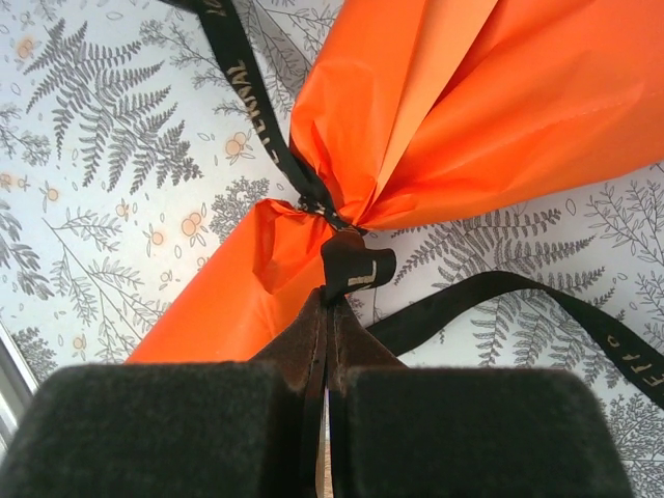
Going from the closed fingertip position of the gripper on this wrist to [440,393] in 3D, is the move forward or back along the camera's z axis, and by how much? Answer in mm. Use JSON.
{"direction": "back", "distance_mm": 116}

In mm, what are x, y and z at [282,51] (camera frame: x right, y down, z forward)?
(-32, -123, 255)

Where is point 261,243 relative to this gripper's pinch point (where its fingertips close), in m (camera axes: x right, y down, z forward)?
(-0.034, -0.021, 0.052)

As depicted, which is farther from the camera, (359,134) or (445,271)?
(445,271)

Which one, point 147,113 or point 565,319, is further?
point 147,113

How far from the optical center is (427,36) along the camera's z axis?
18.3cm

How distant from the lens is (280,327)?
0.626ft

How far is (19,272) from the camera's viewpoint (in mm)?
294

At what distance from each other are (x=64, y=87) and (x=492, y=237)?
306 millimetres

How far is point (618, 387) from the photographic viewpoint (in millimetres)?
222

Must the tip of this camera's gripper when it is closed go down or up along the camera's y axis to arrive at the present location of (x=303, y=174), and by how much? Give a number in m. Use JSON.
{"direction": "up", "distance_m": 0.056}

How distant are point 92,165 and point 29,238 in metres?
0.07

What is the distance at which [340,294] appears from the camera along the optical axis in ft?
0.45

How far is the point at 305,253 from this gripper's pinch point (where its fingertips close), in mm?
53

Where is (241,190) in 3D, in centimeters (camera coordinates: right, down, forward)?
(-6.0, -3.7, 26.1)

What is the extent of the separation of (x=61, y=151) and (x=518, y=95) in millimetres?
295

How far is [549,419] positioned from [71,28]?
1.196 ft

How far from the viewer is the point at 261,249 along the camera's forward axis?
0.20m

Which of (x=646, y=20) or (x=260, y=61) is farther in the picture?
(x=260, y=61)

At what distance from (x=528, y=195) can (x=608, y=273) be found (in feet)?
0.25

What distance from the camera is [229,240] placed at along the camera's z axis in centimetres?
20.9

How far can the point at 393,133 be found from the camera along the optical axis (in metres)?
0.19

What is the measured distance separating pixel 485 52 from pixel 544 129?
45 millimetres

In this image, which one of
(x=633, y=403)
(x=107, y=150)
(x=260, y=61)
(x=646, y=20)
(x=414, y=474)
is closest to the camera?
(x=414, y=474)

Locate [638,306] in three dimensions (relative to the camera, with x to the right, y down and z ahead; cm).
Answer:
(16.6, 3.2, 22.0)

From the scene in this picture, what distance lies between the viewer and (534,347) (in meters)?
0.23

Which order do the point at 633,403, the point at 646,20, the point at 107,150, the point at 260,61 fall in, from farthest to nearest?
1. the point at 107,150
2. the point at 260,61
3. the point at 633,403
4. the point at 646,20
